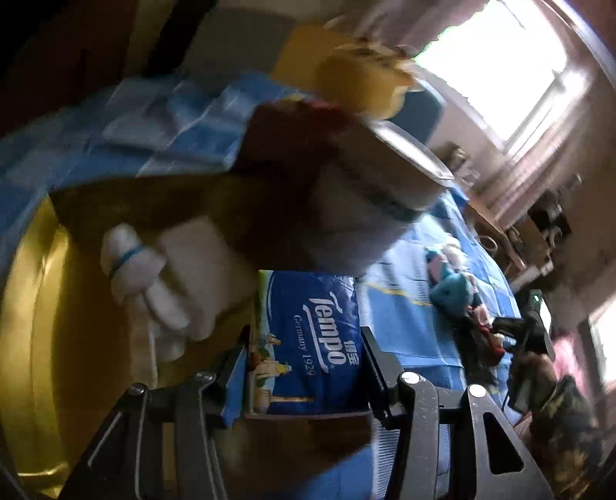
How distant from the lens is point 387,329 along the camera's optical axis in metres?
0.271

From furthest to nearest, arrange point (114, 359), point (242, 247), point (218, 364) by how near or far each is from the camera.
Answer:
point (242, 247)
point (114, 359)
point (218, 364)

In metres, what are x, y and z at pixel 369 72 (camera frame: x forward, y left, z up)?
(0.184, -0.069, 0.213)

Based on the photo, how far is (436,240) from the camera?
494 mm

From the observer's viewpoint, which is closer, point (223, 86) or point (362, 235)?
point (362, 235)

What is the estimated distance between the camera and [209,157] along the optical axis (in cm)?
31.4

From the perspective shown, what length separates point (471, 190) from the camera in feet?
4.127

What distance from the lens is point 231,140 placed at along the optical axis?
0.367 m

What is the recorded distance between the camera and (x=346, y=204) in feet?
0.723

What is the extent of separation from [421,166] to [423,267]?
26.5 centimetres

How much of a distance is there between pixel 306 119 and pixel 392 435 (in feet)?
1.189

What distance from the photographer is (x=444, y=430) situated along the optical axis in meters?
0.206

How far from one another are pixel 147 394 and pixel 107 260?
0.124 metres

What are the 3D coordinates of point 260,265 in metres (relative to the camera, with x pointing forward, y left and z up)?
(0.240, 0.046, 0.003)

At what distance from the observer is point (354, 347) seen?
9.6cm

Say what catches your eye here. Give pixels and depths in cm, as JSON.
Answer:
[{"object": "yellow plush", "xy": [362, 77], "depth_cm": 18.6}, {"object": "round tin", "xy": [404, 169], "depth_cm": 17.6}, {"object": "blue Tempo tissue pack", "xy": [308, 342], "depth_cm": 9.4}]

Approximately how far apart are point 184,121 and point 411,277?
0.512 metres

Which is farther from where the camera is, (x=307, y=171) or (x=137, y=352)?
(x=307, y=171)
